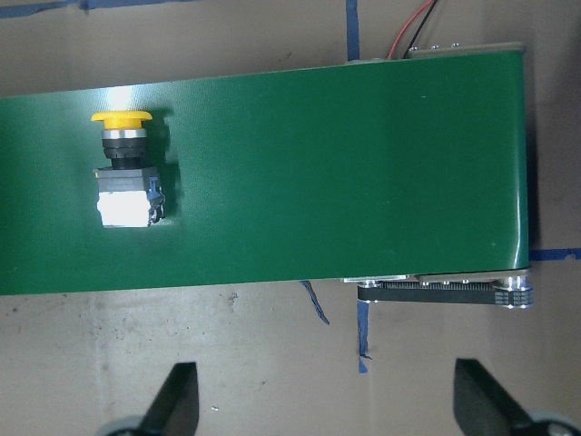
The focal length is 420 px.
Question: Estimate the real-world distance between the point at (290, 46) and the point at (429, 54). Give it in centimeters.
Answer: Around 12.7 centimeters, point to point.

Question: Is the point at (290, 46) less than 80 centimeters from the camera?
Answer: Yes

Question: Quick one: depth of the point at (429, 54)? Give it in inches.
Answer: Roughly 11.3 inches from the viewpoint.

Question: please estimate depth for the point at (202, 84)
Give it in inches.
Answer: Approximately 11.8 inches.

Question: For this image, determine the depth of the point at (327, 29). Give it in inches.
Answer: About 14.1 inches from the camera.

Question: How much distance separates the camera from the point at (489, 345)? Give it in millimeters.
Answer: It's about 374 millimeters away.

